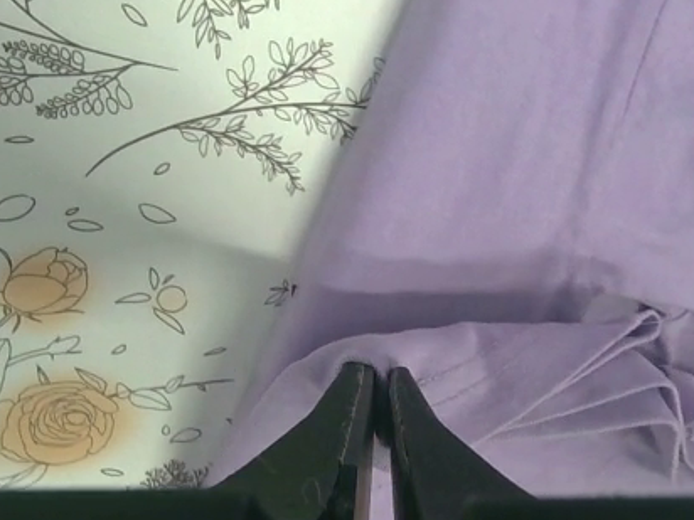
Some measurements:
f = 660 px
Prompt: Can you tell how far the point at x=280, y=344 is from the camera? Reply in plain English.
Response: Roughly 18.7 cm.

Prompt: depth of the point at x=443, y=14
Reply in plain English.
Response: Approximately 16.6 cm.

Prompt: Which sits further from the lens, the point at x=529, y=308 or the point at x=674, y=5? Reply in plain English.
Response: That's the point at x=529, y=308.

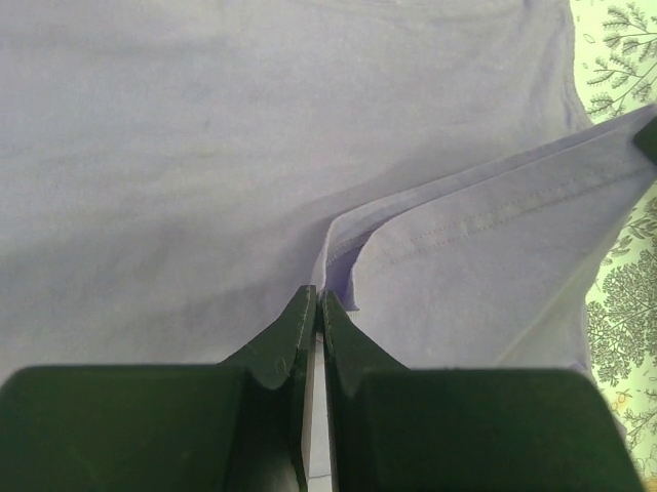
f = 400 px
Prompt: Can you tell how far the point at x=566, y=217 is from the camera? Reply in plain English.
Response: Roughly 26.0 cm.

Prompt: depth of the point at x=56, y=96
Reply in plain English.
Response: Approximately 17.3 cm.

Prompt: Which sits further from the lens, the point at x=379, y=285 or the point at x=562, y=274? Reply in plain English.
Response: That's the point at x=562, y=274.

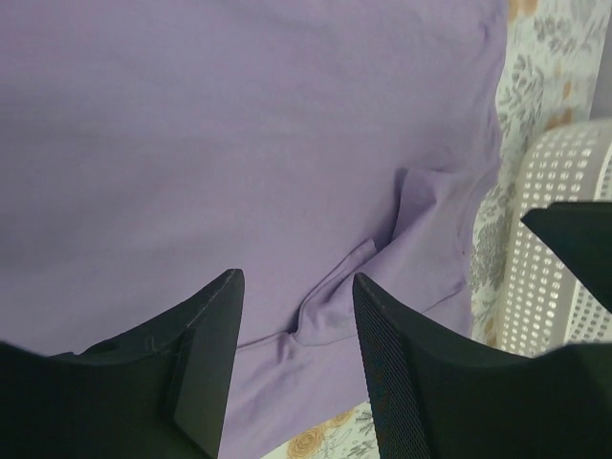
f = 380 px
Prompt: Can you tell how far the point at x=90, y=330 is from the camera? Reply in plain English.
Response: Roughly 19.7 cm.

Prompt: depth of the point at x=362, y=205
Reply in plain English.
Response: Approximately 29.2 cm.

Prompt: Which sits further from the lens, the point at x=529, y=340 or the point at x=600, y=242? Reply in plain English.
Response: That's the point at x=529, y=340.

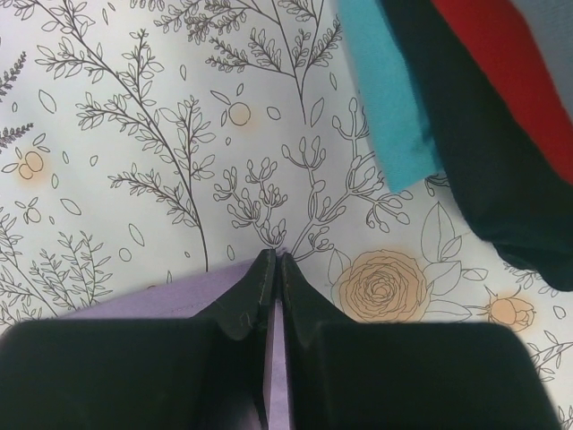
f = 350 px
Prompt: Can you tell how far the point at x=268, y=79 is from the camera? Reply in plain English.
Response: Roughly 13.8 cm.

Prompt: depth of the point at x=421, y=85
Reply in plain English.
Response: Approximately 11.5 cm.

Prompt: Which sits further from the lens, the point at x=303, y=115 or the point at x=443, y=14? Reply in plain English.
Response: That's the point at x=303, y=115.

